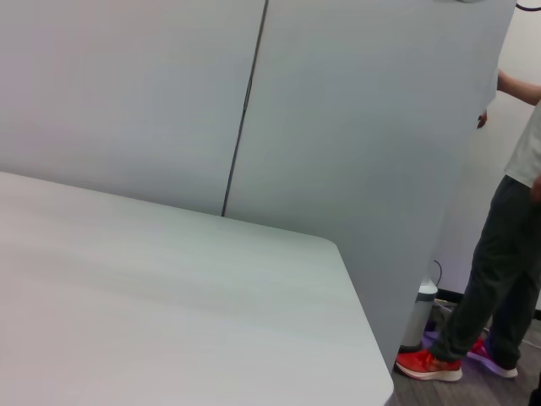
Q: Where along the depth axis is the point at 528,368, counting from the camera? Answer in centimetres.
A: 214 centimetres
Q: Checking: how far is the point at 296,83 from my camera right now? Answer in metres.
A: 0.80 metres
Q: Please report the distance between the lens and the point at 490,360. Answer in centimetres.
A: 205 centimetres
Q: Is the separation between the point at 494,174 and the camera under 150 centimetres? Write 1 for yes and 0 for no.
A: 0
